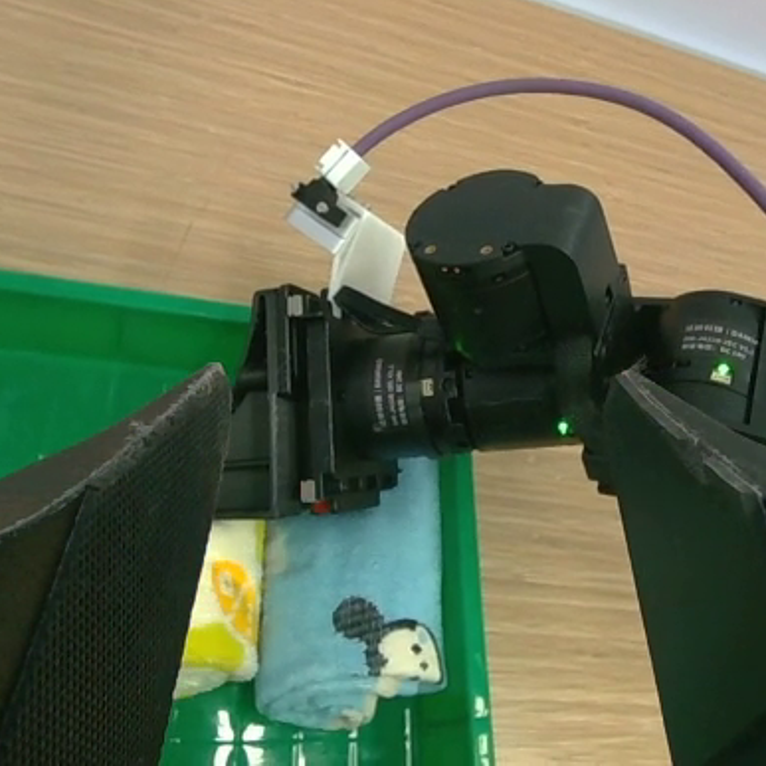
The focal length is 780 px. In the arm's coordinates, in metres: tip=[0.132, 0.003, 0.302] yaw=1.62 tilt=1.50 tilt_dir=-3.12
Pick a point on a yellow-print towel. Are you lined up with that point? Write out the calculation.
Yellow-print towel: at (224, 636)
Where the gripper would land if it went straight down: (246, 641)
Error right in the picture ~ -0.010 m
Error up in the picture ~ 0.001 m
Picture right, in the arm's axes = (cos(yaw), sin(yaw)) = (cos(1.62), sin(1.62)) = (-0.049, 0.999)
Picture up, in the arm's axes = (-sin(yaw), cos(yaw)) = (-0.999, -0.049)
Move = error right * picture right + error up * picture up = -0.010 * (-0.049, 0.999) + 0.001 * (-0.999, -0.049) = (-0.001, -0.010) m
New position = tip + move = (0.132, 0.003) + (-0.001, -0.010) = (0.131, -0.007) m
Distance to move = sqrt((-0.001)**2 + (-0.010)**2) = 0.010 m
Lined up (within 0.02 m)? 0.010 < 0.02, so yes
